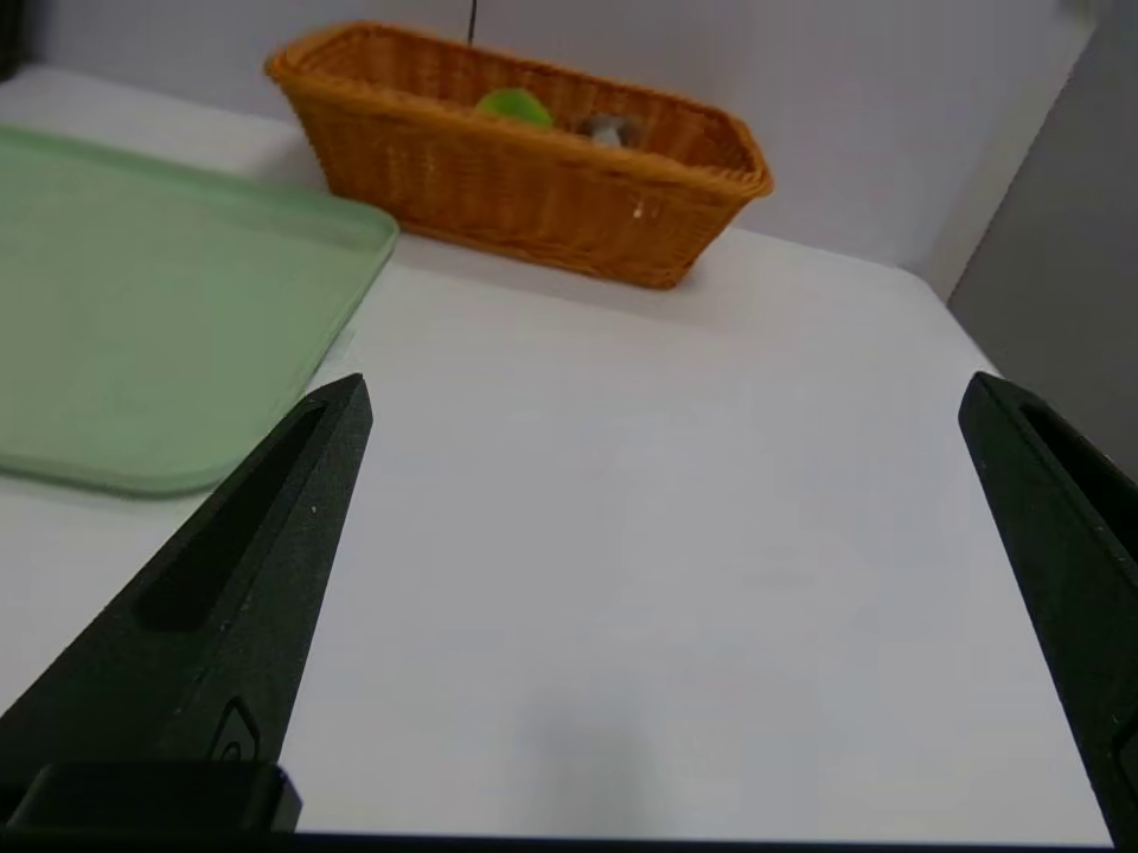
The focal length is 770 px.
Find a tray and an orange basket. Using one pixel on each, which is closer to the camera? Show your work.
Tray: at (68, 308), depth ~ 33.5 cm
Orange basket: at (532, 188), depth ~ 44.2 cm
Depths: 33.5 < 44.2
Closer to the camera: tray
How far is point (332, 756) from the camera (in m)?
0.204
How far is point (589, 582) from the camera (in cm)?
27.7
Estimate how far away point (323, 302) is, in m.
0.387
